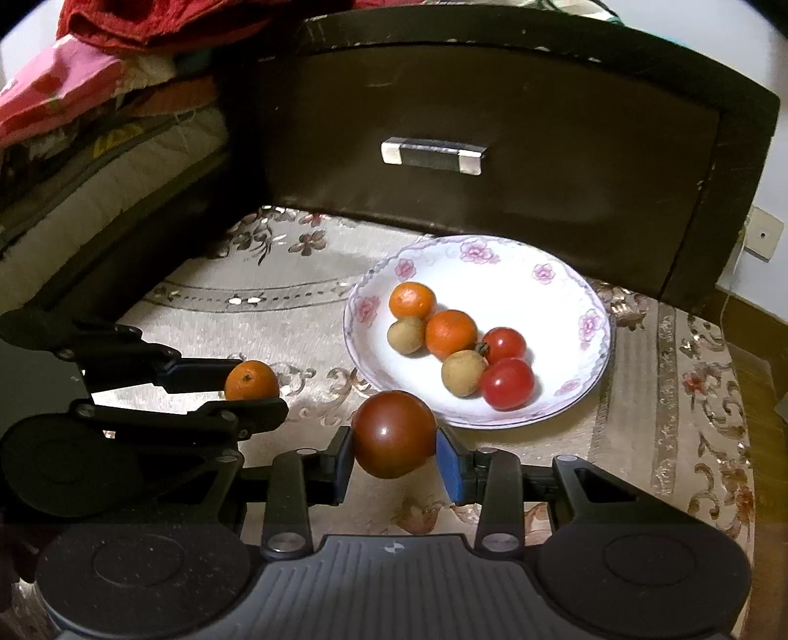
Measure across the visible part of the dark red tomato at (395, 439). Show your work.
Actual size ≈ 3.3 cm
Edges: (390, 390), (400, 477)
Size in the image = √((400 - 390)² + (477 - 390)²) = 88 px
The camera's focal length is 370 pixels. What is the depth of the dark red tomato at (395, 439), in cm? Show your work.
Distance from the camera = focal length · actual size / size in the image = 370 · 3.3 / 88 = 13.9 cm
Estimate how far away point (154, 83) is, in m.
0.248
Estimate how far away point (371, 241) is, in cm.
35.2
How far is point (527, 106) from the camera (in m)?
0.219
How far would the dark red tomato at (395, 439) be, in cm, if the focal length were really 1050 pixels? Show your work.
Distance from the camera = focal length · actual size / size in the image = 1050 · 3.3 / 88 = 39.4 cm
